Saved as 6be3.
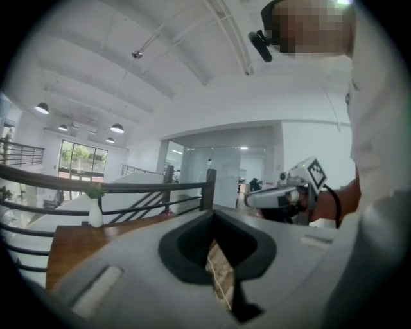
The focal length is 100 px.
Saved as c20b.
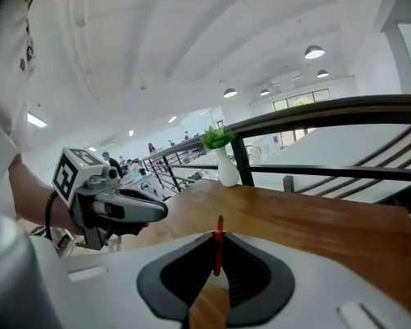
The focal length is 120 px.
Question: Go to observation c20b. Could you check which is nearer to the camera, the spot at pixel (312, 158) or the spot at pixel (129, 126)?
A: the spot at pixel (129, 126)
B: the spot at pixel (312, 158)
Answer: B

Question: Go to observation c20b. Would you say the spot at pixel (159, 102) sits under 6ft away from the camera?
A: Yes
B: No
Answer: B

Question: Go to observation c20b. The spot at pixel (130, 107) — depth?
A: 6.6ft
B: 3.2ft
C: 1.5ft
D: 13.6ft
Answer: D

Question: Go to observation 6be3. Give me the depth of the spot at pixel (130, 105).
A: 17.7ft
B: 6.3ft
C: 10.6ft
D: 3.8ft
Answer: C

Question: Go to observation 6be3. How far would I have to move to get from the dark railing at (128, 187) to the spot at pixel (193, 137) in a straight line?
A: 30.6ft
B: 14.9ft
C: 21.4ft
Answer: B

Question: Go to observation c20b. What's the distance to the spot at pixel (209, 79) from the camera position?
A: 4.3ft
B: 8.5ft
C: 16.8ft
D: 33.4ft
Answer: C

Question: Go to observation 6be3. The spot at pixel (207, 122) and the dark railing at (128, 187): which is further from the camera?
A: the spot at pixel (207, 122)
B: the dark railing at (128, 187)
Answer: A

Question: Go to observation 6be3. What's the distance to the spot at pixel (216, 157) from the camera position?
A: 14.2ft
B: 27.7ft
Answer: A

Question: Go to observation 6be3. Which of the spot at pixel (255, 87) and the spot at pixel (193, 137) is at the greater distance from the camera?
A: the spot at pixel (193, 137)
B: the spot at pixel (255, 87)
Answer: A

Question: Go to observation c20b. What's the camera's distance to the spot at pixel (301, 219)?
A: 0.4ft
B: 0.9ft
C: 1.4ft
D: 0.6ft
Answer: B

